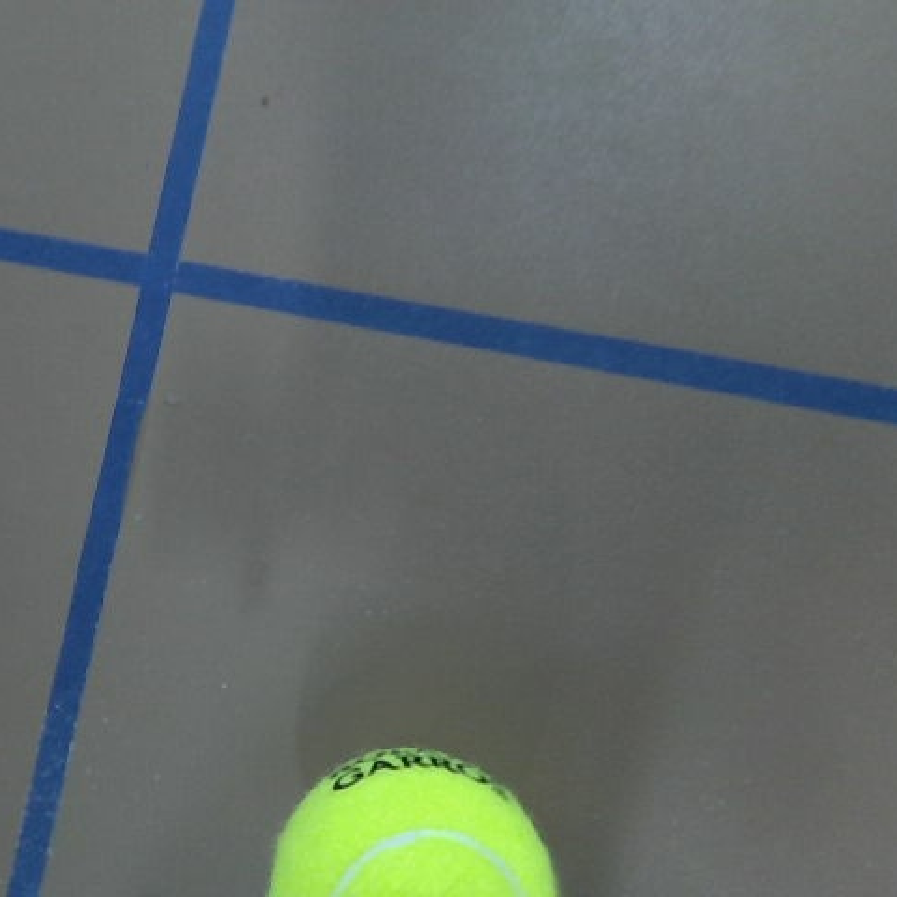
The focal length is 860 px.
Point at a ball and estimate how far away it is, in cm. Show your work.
Pixel: (406, 821)
Opposite edges: (286, 822), (531, 822)
Apparent size = 531 - 286 = 245 px
Physical size: about 6.0 cm
Depth = focal length * physical size / apparent size = 860 * 6.0 / 245 = 21.1 cm
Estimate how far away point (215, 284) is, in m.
0.260
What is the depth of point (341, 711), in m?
0.252
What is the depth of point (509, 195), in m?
0.251
